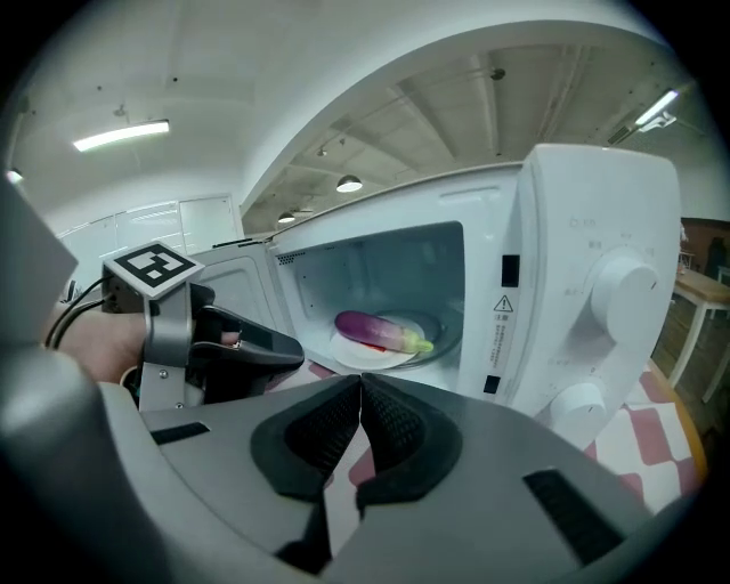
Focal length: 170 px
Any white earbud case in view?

nope

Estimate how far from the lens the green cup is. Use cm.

no green cup in this image

If I drew a straight line from pixel column 323, row 252 to the white plate at column 367, row 353, how long would it be, in cm?

24.0cm

Depth estimate for pixel column 229, row 227, please. Use cm.

258.7cm

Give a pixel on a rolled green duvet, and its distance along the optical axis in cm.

not found

